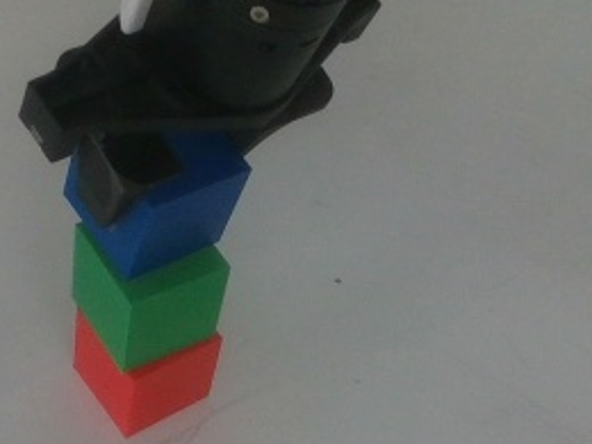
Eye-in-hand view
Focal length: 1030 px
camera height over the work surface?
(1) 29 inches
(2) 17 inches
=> (2) 17 inches
